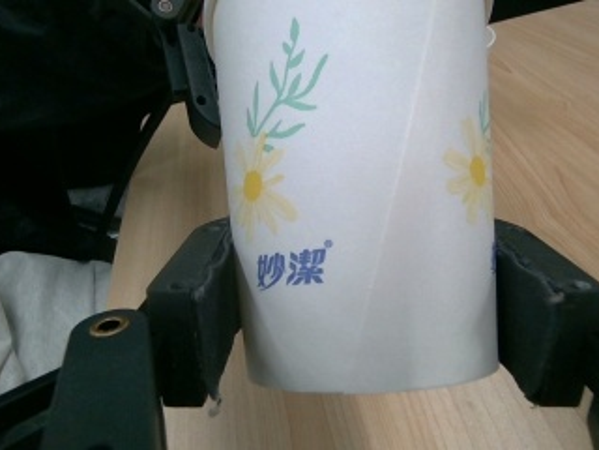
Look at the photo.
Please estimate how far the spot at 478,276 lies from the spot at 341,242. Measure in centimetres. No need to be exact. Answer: 3
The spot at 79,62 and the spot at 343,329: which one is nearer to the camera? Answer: spot at 343,329
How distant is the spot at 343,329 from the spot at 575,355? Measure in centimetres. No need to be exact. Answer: 4
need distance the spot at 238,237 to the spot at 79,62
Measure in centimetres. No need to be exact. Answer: 27
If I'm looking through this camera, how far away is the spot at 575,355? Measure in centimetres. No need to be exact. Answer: 7
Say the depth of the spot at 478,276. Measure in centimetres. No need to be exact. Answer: 7
